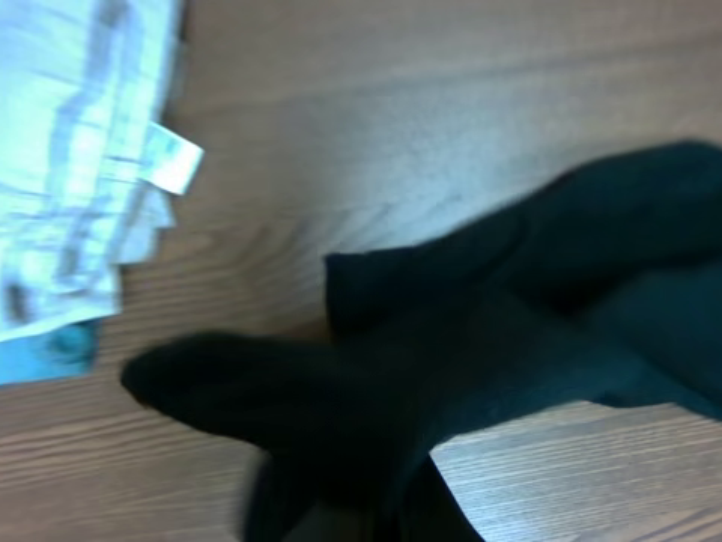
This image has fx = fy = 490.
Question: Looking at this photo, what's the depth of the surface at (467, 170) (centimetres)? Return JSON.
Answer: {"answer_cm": 36.8}

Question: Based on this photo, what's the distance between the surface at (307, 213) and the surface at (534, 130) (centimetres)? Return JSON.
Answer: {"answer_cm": 18.5}

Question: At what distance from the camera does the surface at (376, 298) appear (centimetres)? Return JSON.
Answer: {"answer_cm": 36.8}

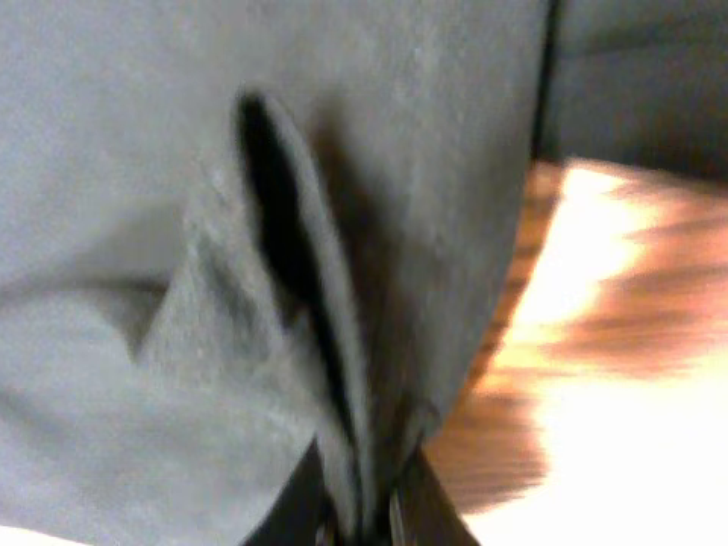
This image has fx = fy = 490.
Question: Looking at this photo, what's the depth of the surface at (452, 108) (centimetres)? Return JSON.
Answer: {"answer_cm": 10.6}

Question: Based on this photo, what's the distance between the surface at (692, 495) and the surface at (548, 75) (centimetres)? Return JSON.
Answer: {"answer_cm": 9.6}

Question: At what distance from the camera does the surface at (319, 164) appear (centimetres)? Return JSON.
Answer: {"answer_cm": 12.2}

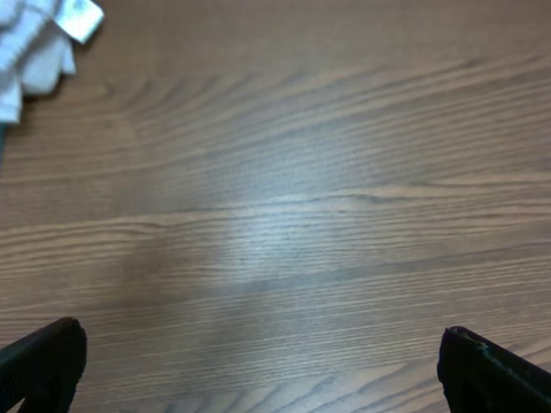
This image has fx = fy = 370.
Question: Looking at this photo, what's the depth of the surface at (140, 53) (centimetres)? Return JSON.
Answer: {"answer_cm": 34.2}

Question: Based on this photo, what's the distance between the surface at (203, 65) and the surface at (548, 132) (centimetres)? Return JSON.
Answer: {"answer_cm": 35.3}

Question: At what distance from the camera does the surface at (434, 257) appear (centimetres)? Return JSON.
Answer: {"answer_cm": 35.6}

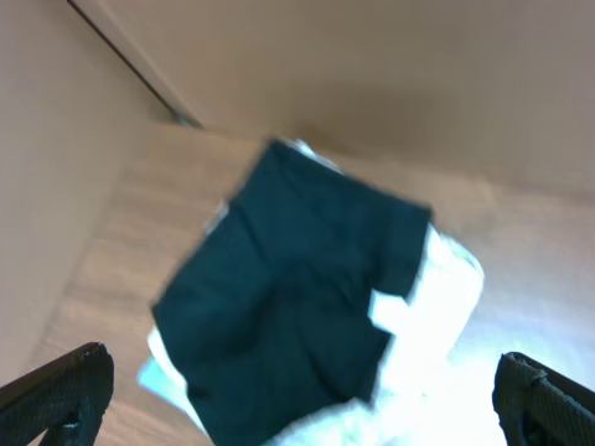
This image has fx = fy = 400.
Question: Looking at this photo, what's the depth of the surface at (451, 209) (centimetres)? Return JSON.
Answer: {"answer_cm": 48.6}

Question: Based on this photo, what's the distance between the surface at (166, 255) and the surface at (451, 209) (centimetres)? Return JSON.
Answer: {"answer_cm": 36.6}

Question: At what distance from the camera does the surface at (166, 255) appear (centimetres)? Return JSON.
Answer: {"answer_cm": 53.0}

